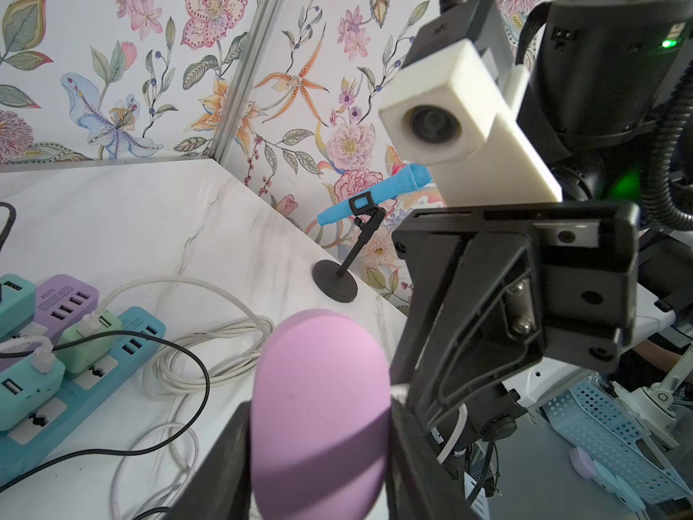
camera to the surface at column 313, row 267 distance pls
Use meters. 0.648
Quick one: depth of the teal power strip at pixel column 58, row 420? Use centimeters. 21.9
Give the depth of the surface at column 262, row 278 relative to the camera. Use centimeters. 53.4
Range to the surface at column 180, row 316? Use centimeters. 38.1
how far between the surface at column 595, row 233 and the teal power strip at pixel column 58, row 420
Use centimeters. 36.8
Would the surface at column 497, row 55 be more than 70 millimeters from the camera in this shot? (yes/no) yes
